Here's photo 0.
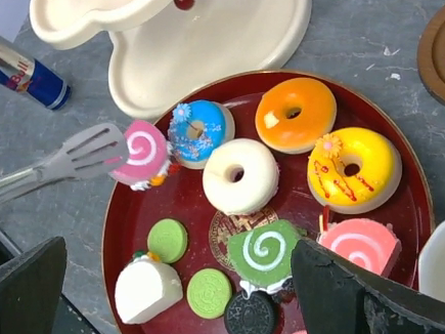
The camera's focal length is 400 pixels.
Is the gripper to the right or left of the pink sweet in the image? left
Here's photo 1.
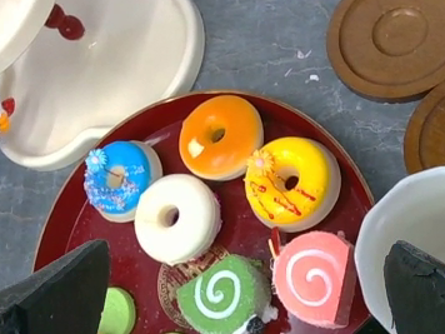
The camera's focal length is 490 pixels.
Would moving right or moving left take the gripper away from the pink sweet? left
